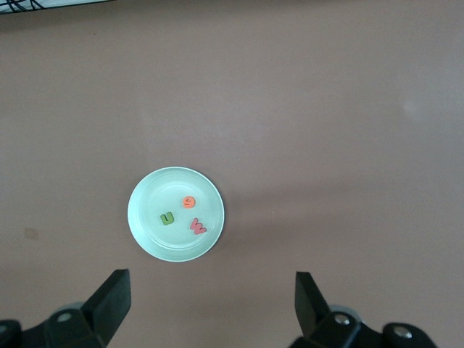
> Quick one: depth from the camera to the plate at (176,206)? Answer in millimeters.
Somewhere near 592 millimeters.
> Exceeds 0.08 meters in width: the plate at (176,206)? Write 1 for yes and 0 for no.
1
